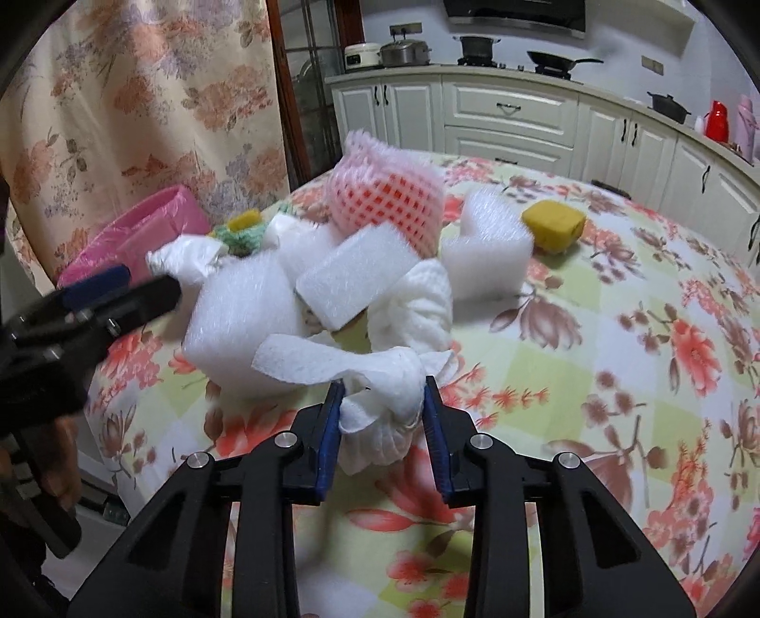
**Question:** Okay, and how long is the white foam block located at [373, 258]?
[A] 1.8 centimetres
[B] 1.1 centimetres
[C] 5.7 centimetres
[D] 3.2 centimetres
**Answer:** C

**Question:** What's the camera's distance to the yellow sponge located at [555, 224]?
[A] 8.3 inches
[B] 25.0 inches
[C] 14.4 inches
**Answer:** A

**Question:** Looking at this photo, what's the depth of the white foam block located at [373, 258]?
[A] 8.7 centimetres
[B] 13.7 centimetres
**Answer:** B

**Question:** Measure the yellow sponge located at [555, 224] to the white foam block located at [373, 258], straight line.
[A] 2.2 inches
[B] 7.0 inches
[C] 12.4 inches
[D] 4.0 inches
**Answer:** B

